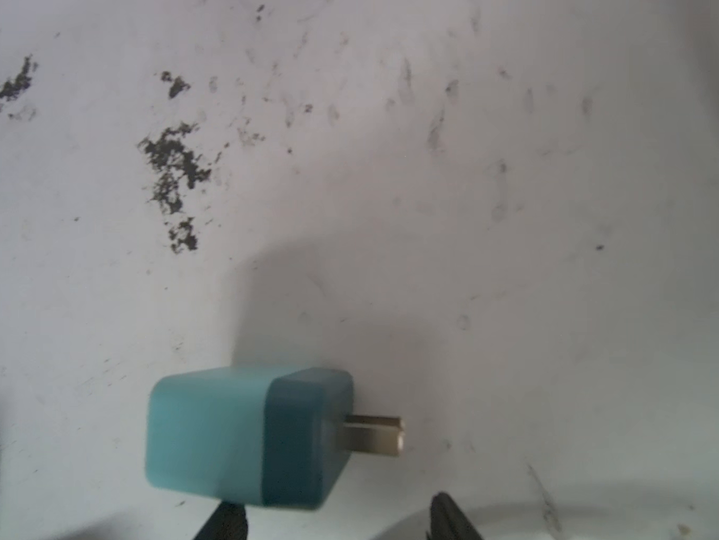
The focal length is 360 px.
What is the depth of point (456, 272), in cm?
11.2
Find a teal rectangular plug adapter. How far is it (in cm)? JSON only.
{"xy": [253, 433], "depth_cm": 7.9}
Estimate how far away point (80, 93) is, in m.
0.15
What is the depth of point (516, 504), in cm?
10.4
